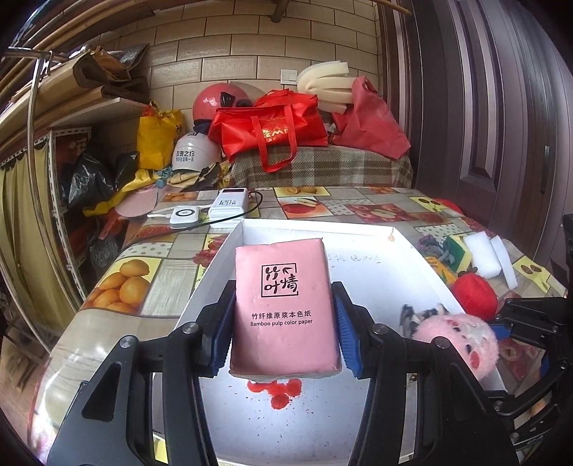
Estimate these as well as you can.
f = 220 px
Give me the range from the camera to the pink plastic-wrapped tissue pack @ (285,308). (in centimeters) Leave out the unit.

9.5

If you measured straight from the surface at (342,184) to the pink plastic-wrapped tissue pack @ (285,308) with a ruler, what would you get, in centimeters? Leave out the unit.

77.5

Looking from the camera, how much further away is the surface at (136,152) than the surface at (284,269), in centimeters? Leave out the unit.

59.0

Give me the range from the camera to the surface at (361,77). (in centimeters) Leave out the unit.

64.5

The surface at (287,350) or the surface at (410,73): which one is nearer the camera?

surface at (287,350)

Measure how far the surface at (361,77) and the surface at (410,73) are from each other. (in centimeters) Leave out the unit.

32.2

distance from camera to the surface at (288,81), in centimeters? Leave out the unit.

90.4

